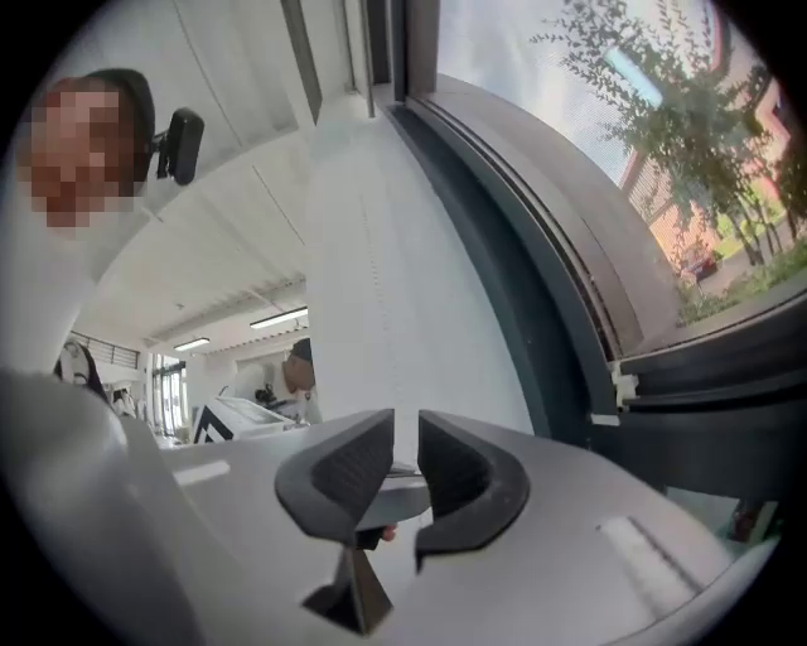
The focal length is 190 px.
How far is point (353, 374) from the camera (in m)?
0.209
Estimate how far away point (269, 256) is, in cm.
205.2
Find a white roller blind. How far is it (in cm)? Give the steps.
Pixel: (391, 254)
Edge pixels: (310, 304), (468, 257)
Apparent size = sqrt((468 - 310)^2 + (304 - 257)^2) = 165 px
Real size ≈ 22.4 cm
Depth = focal length * real size / apparent size = 190 * 22.4 / 165 = 25.8 cm
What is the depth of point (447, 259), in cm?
25.5
